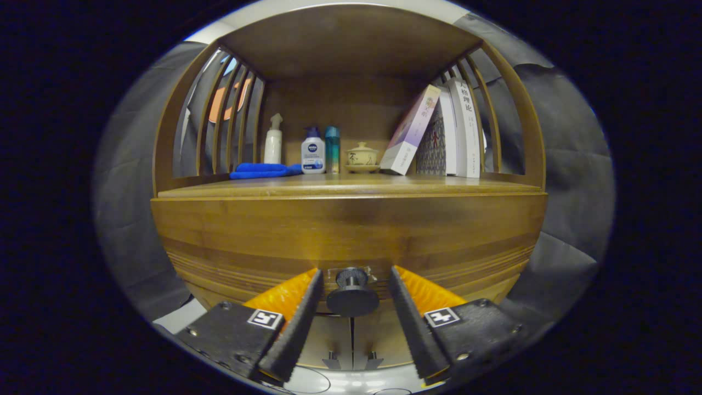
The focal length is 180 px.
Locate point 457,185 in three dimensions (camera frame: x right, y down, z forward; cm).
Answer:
(8.9, -1.5, 13.7)

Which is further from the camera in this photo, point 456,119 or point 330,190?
point 456,119

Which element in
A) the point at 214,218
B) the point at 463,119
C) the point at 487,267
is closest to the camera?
the point at 214,218

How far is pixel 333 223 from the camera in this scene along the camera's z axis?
0.13 metres

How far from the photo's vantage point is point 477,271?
147mm

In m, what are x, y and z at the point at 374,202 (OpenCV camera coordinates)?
(0.013, 0.002, 0.127)

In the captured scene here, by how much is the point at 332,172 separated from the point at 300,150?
0.12 meters

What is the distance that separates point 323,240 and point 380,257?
0.05m

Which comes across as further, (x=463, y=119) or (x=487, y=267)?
(x=463, y=119)

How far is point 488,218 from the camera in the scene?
5.24 inches

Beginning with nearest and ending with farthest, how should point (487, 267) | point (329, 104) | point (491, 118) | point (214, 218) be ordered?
1. point (214, 218)
2. point (487, 267)
3. point (491, 118)
4. point (329, 104)

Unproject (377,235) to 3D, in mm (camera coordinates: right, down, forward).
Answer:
(16, 30, 131)

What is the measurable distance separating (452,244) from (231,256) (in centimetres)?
20.6

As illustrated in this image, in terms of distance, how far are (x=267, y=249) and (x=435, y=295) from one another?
13.4 centimetres

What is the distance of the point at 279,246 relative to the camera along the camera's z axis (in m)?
0.13

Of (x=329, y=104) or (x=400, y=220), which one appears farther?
(x=329, y=104)

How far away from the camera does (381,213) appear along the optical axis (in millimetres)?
129

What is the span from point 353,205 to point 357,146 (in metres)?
0.38

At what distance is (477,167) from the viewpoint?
11.29 inches

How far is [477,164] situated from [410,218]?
27.4 cm

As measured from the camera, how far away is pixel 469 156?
0.934 feet

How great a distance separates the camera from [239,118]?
31.8cm

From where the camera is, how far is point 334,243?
0.13m
